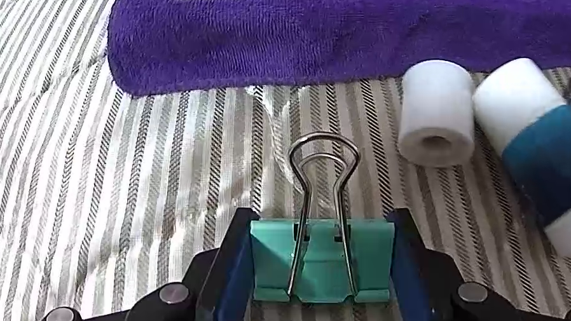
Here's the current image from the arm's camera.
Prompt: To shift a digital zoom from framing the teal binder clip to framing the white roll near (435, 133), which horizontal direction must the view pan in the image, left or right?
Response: right

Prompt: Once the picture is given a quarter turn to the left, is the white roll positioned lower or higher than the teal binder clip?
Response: higher

